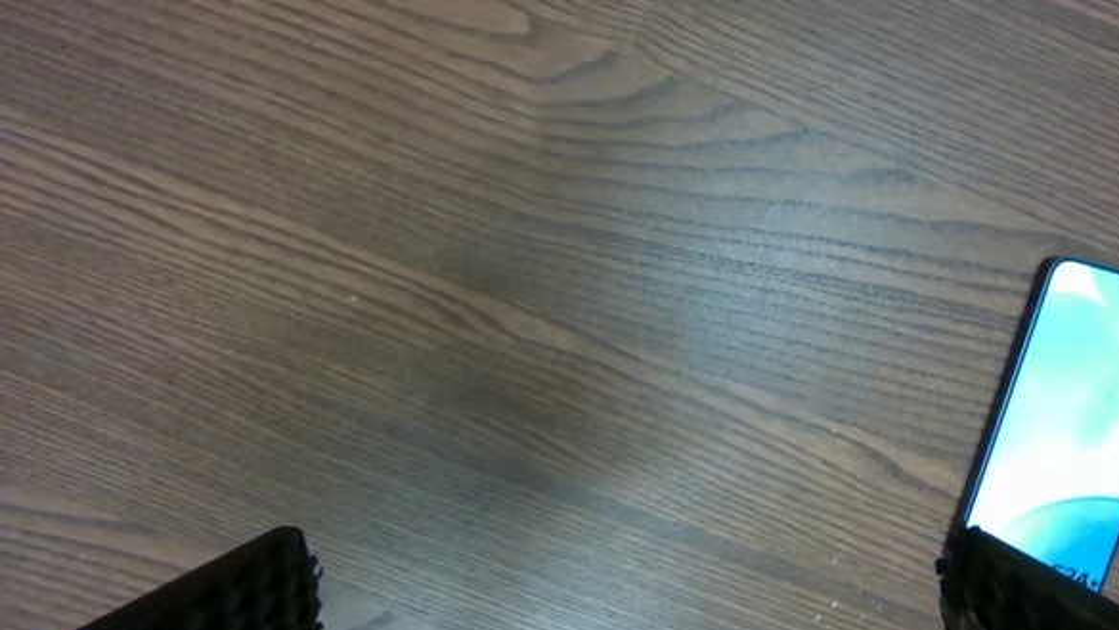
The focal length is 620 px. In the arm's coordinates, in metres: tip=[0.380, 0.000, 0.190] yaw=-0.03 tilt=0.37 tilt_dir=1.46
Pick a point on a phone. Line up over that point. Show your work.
Phone: at (1112, 324)
Spot straight below the gripper: (597, 381)
Error right in the picture ≈ 0.236 m
Error up in the picture ≈ 0.030 m
Picture right, in the arm's axes = (cos(yaw), sin(yaw)) = (cos(-0.03), sin(-0.03)) = (1.000, -0.030)
Picture up, in the arm's axes = (-sin(yaw), cos(yaw)) = (0.030, 1.000)
Move = error right × picture right + error up × picture up = 0.236 × (1.000, -0.030) + 0.030 × (0.030, 1.000) = (0.237, 0.023) m
Target = tip + move = (0.380, 0.000) + (0.237, 0.023) = (0.617, 0.023) m
Length of the move = √(0.237² + 0.023²) = 0.238 m
Lined up to begin with (within 0.02 m)? 0.238 ≥ 0.02, so no
